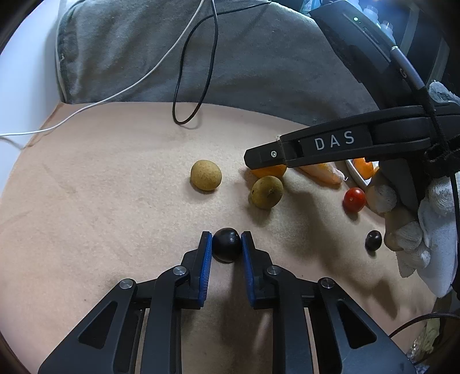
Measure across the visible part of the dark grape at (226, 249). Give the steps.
Actual size ~ 2.5 cm
Edges: (226, 227), (226, 263)
Size in the image = 263 - 227 = 36 px
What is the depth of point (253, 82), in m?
0.222
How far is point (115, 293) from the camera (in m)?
0.057
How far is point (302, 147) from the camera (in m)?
0.078
